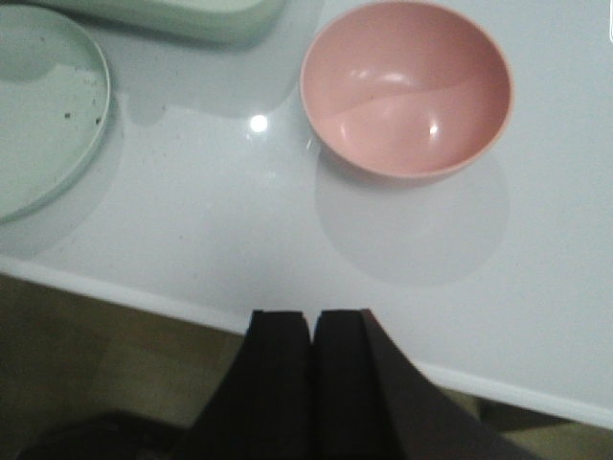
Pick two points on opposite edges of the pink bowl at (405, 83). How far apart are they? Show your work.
Real size ≈ 13.8 cm
Opposite edges: (301, 89), (510, 89)
Apparent size = 510 - 301 = 209 px
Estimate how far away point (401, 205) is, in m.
0.333
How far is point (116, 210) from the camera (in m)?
0.332
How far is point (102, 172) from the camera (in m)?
0.344
